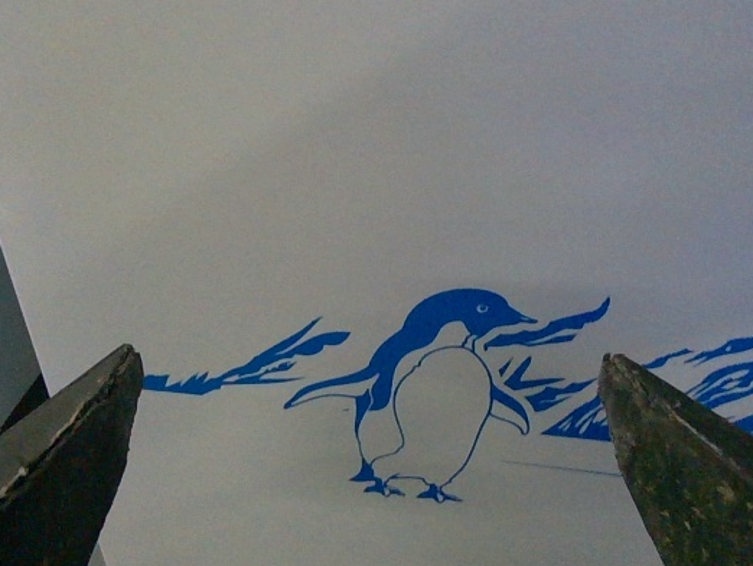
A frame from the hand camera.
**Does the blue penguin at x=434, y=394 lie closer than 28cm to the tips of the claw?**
Yep

